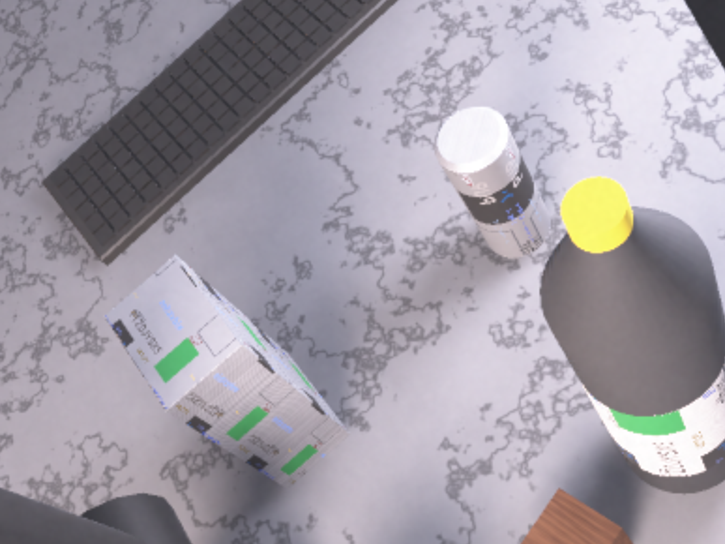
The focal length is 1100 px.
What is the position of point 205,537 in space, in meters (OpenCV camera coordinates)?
(-0.121, 0.205, 0.847)

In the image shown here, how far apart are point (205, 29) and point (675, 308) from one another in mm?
707

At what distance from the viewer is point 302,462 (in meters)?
0.825

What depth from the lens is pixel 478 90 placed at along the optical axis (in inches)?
37.04

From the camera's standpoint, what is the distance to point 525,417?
2.591 feet

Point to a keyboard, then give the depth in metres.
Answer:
[246, 68], 1.034 metres

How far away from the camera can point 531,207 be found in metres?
0.806

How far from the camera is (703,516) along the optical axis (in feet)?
2.327

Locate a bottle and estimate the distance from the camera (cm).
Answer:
(647, 336), 52.2 cm

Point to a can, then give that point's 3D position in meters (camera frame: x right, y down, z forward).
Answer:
[493, 181], at (0.091, -0.062, 0.758)

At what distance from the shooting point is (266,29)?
3.449 ft

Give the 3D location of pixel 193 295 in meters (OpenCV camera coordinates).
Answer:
(-0.110, 0.016, 0.728)

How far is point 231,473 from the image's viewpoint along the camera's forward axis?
2.833 ft

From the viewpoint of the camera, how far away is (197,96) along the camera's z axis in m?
1.042
